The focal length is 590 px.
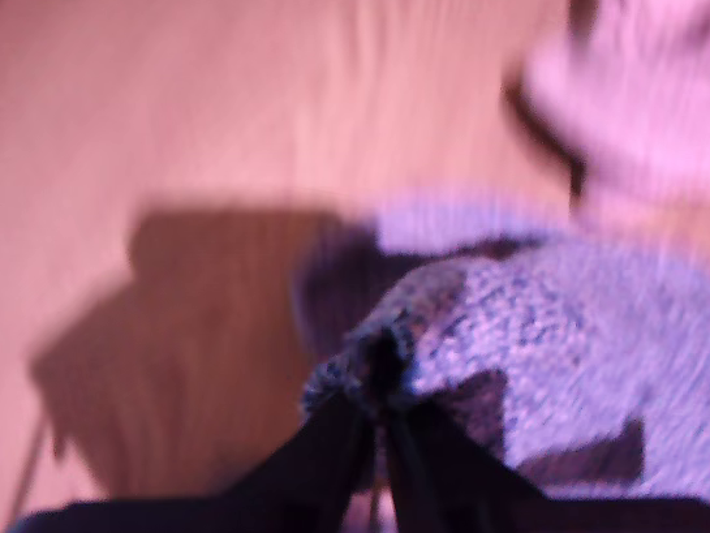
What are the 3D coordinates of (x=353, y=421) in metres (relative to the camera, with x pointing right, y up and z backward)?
(0.000, -0.027, -0.103)

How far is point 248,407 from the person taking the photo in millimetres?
221

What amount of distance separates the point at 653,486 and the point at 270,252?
0.15 meters

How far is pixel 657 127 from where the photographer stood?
188 mm

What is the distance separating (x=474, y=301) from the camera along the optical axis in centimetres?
11.6

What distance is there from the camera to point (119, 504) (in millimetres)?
59

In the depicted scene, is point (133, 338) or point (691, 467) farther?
point (133, 338)

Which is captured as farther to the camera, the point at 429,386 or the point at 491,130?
the point at 491,130

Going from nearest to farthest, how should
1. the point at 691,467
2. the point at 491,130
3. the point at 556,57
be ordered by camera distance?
the point at 691,467
the point at 556,57
the point at 491,130

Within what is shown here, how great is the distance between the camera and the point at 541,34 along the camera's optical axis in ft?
0.81

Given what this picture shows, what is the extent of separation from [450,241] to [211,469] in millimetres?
121

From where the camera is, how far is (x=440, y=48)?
0.811 ft

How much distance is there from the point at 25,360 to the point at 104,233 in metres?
0.06

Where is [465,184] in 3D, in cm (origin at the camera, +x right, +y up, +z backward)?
(4.4, 3.3, -23.5)

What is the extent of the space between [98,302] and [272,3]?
0.479ft

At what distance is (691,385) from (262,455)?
14.6 centimetres

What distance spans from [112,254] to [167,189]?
0.111 feet

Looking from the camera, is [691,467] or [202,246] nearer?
[691,467]

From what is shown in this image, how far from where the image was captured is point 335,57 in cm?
24.9

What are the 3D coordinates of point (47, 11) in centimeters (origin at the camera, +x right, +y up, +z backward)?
(-13.6, 11.3, -26.0)

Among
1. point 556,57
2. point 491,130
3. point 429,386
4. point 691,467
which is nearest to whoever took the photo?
point 429,386

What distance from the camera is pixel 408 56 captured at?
0.25 meters

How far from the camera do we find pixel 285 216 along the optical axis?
236 millimetres
